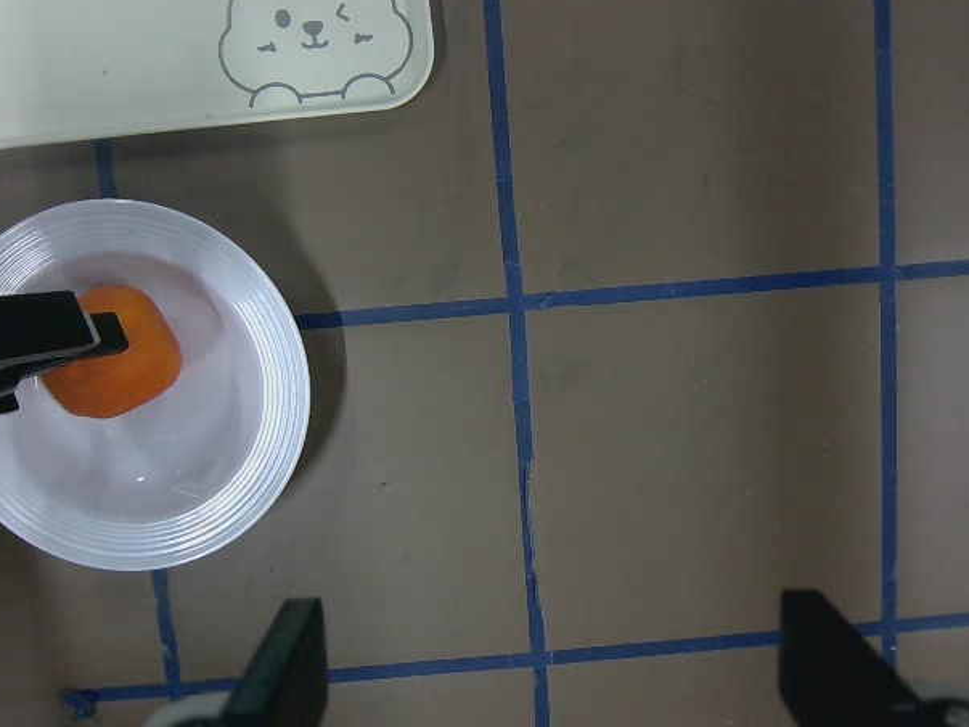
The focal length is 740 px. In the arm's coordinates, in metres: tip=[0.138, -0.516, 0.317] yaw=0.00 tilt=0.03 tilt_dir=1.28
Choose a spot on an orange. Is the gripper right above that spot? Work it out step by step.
Orange: pixel (100, 388)
Where the gripper would land: (508, 399)
Offset right in the image ≈ -0.222 m
Offset up in the image ≈ 0.020 m
Image right, in the arm's axes = (cos(yaw), sin(yaw)) = (cos(0.00), sin(0.00)) = (1.000, 0.000)
Image up, in the arm's axes = (-sin(yaw), cos(yaw)) = (0.000, 1.000)
Move = offset right × image right + offset up × image up = -0.222 × (1.000, 0.000) + 0.020 × (0.000, 1.000) = (-0.222, 0.020) m
Goal = tip + move = (0.138, -0.516) + (-0.222, 0.020) = (-0.084, -0.496) m
Length of the move = √((-0.222)² + 0.020²) = 0.223 m
Lined up (within 0.02 m)? 0.223 ≥ 0.02, so no
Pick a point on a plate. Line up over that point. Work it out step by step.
Plate: pixel (151, 486)
Where the gripper would land: (508, 399)
Offset right in the image ≈ -0.227 m
Offset up in the image ≈ -0.051 m
Image right, in the arm's axes = (cos(yaw), sin(yaw)) = (cos(0.00), sin(0.00)) = (1.000, 0.000)
Image up, in the arm's axes = (-sin(yaw), cos(yaw)) = (0.000, 1.000)
Move = offset right × image right + offset up × image up = -0.227 × (1.000, 0.000) + (-0.051) × (0.000, 1.000) = (-0.227, -0.051) m
Goal = tip + move = (0.138, -0.516) + (-0.227, -0.051) = (-0.089, -0.567) m
Length of the move = √((-0.227)² + (-0.051)²) = 0.233 m
Lined up before moving (within 0.02 m)? 0.233 ≥ 0.02, so no
